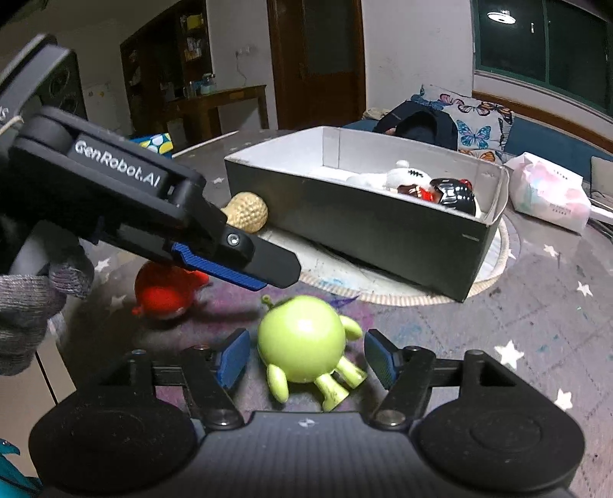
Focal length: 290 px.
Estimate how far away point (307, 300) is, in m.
0.14
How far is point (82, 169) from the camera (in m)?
0.07
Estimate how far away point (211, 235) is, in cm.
11.1
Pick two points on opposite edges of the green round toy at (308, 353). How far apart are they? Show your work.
Actual size ≈ 4.1 cm
Edge pixels: (260, 357), (345, 351)
Size in pixels = sqrt((345 - 260)^2 + (357 - 351)^2) = 85 px
